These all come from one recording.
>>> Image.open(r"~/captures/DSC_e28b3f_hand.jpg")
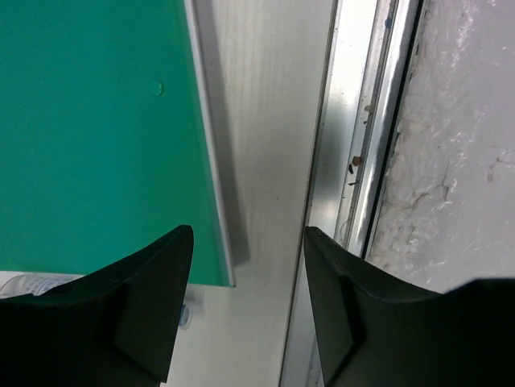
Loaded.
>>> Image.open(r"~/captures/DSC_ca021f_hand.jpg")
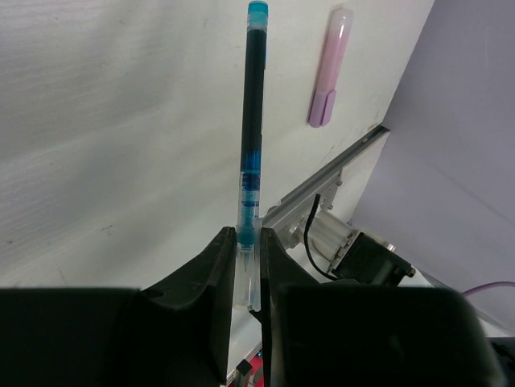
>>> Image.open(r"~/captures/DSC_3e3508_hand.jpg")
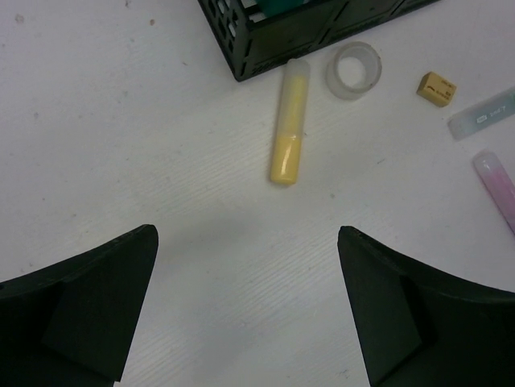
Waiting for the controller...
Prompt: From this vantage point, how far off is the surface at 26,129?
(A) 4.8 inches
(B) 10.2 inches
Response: (B) 10.2 inches

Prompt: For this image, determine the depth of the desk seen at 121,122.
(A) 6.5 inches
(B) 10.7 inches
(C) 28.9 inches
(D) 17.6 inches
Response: (B) 10.7 inches

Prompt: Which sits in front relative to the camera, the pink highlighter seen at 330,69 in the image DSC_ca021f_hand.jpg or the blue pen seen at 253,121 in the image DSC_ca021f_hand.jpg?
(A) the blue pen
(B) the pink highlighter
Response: (A) the blue pen

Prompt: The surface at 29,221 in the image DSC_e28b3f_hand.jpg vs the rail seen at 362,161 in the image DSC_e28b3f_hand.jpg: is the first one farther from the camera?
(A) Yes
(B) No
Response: (A) Yes

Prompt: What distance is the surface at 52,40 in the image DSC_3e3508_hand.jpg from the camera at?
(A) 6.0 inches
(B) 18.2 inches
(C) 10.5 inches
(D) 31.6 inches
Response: (C) 10.5 inches

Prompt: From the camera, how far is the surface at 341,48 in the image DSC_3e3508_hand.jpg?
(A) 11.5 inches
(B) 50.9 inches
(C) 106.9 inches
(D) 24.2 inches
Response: (A) 11.5 inches

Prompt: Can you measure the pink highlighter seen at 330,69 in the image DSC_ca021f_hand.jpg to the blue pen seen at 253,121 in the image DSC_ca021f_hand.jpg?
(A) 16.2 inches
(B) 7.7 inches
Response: (B) 7.7 inches

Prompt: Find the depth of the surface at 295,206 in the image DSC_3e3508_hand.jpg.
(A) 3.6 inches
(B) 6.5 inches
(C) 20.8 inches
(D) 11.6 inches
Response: (D) 11.6 inches

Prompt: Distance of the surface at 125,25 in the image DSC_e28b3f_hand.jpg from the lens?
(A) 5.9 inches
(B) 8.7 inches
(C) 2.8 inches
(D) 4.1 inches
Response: (A) 5.9 inches

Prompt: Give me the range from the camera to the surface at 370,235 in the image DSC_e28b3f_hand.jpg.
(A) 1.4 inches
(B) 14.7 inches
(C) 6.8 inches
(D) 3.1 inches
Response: (C) 6.8 inches

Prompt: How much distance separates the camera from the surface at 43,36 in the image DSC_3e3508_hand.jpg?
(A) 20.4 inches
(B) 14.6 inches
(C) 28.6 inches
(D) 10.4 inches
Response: (D) 10.4 inches

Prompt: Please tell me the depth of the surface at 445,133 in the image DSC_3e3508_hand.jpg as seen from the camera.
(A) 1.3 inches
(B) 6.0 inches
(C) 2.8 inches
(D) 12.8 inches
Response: (D) 12.8 inches

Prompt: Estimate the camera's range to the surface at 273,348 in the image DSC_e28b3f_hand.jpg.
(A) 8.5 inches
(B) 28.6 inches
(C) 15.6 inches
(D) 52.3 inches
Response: (A) 8.5 inches

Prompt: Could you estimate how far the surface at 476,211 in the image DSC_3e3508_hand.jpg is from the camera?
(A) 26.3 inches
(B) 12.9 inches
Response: (B) 12.9 inches

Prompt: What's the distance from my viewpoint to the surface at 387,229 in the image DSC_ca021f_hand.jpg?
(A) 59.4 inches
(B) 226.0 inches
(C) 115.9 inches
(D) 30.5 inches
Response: (D) 30.5 inches

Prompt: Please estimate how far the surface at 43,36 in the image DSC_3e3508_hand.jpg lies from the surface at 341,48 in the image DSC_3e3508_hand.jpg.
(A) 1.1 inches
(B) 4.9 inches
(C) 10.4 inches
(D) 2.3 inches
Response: (C) 10.4 inches

